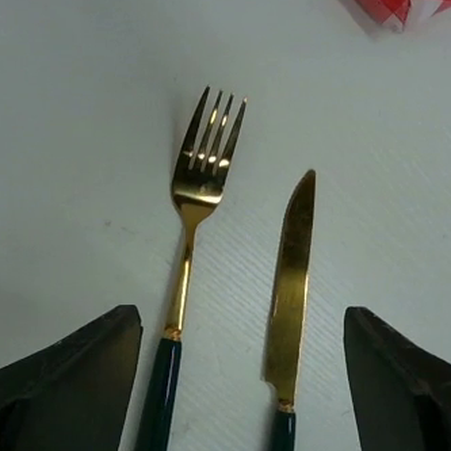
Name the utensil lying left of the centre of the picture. A gold fork with a dark green handle
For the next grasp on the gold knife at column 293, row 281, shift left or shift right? For the gold knife at column 293, row 281, it's right.
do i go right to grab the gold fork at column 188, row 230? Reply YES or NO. NO.
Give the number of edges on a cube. Twelve
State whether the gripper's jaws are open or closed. The gripper's jaws are open.
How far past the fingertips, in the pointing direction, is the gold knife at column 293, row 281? About 7.1 cm along the axis.
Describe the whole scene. A gold fork and a gold knife, both with dark green handles, lie side by side on a pale surface. Two black gripper fingers reach in from the lower left and right edges. Part of a red and white patterned object shows in the top right corner.
